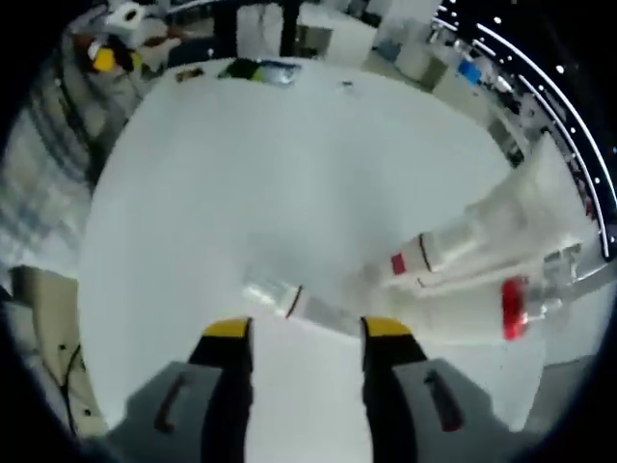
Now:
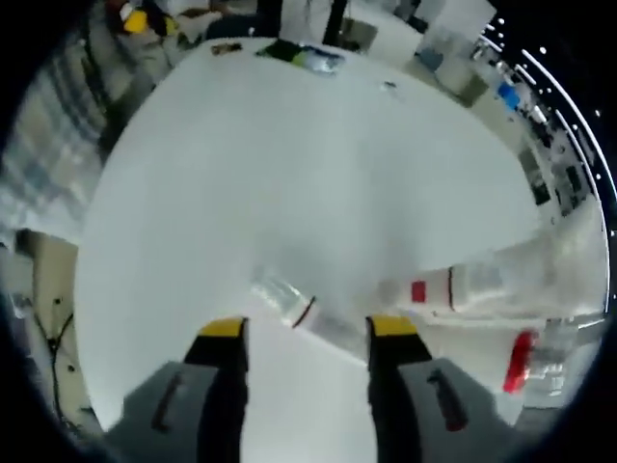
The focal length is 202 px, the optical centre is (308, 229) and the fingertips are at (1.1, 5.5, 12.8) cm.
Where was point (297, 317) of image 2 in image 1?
[289, 307]
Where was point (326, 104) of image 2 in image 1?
[288, 113]
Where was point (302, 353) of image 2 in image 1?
[298, 341]
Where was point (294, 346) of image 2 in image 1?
[290, 335]
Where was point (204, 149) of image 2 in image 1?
[182, 170]
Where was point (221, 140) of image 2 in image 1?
[195, 160]
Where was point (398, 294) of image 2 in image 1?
[381, 273]
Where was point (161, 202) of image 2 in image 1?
[149, 223]
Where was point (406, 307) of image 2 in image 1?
[390, 282]
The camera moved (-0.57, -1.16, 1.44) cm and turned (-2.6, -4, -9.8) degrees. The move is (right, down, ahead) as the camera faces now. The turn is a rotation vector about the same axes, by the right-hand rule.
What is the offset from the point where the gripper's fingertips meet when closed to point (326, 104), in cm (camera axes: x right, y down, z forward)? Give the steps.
In image 1: (288, 113)
Lens distortion: too large to triangulate
Depth by eye ≈ 23.1 cm
Right of the camera ≈ 2.4 cm
Down from the camera ≈ -16.6 cm
From the fingertips = (right, down, depth) - fingertips = (2.4, -16.6, 23.1) - (1.1, 5.5, 12.8) = (1.3, -22.1, 10.3) cm
Between the fingers? no
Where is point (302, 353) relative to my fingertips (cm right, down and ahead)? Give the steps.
In image 1: (298, 341)
Lens distortion: too large to triangulate
Depth by eye ≈ 14.0 cm
Right of the camera ≈ -0.5 cm
Down from the camera ≈ 10.0 cm
From the fingertips = (right, down, depth) - fingertips = (-0.5, 10.0, 14.0) - (1.1, 5.5, 12.8) = (-1.6, 4.5, 1.2) cm
Between the fingers? no
